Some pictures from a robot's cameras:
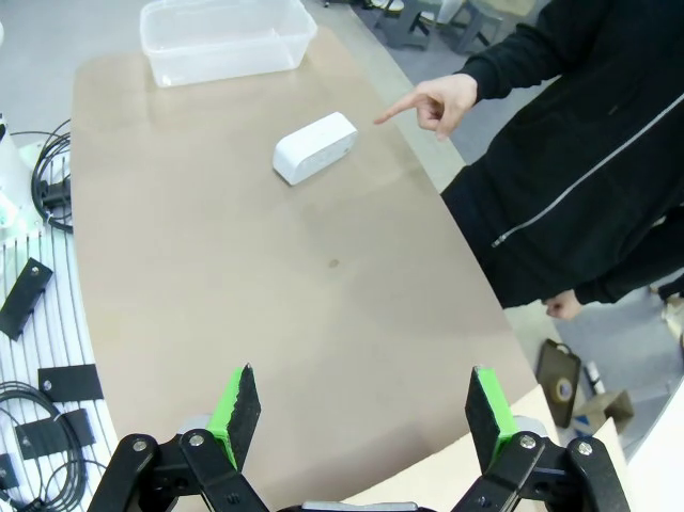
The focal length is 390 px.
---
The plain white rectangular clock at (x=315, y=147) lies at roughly 55.1 cm from the camera.
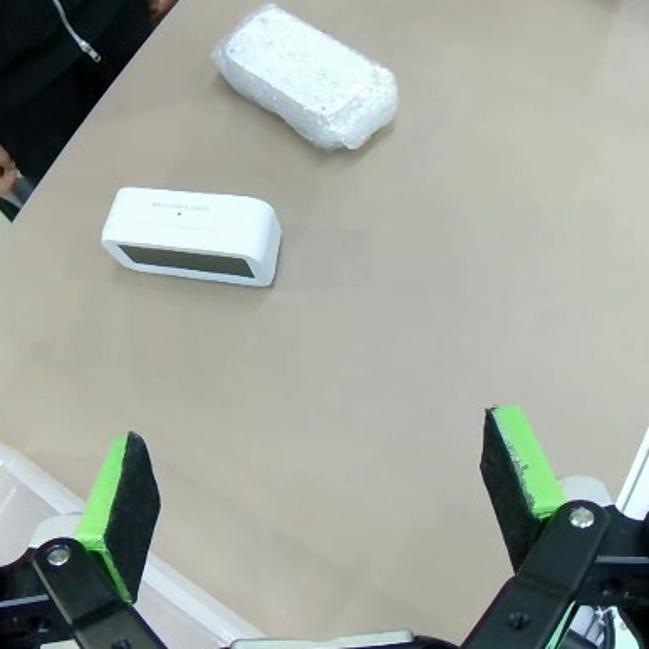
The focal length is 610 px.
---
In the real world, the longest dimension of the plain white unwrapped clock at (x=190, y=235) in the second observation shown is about 13.9 cm.
